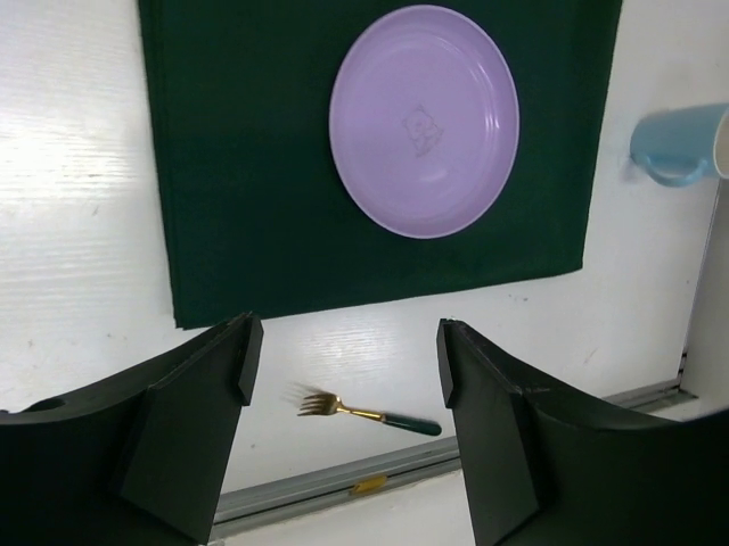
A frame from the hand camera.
Input: Determine the axial distance between the fingertips and the fork. (Unit: inches) Answer in a sentence.
Output: Moving straight along its axis, the tool tip reaches the level of the fork after 4 inches.
Input: How close are the fingertips to the plate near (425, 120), distance-wise? (Unit: inches) Answer in a sentence.
Output: The plate is located 13 inches from the end effector's fingertips.
